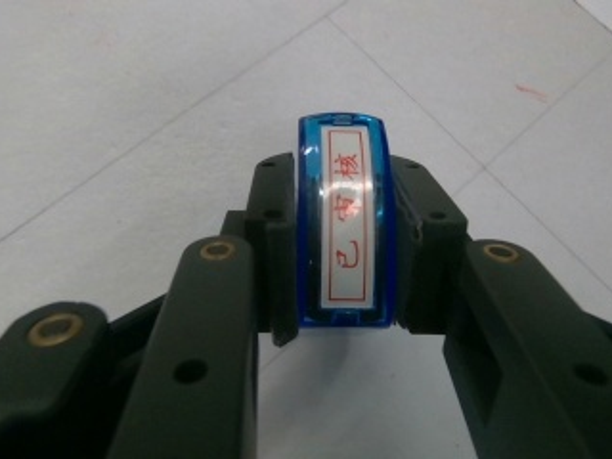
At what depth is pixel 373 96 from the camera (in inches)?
6.46

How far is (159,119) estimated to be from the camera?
158mm

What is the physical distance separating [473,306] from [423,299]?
0.046ft

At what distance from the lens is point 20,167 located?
151 mm

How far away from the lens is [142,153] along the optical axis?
0.154m

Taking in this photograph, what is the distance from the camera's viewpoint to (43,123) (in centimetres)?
15.6

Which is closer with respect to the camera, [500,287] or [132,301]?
[500,287]

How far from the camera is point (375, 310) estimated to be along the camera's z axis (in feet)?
0.293

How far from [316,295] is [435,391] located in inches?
2.85

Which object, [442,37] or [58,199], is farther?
[442,37]

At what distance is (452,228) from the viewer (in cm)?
8.0

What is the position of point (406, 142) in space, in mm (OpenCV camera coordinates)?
(39, -33, 159)

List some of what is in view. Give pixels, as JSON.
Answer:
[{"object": "blue stamp", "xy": [345, 224]}]

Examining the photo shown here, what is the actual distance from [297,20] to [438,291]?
0.137 meters

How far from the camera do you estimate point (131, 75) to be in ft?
0.535

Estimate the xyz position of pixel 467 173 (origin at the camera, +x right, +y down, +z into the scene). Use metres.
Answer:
(0.061, -0.021, 0.156)

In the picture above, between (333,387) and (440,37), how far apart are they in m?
0.145

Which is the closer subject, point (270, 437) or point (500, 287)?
point (500, 287)
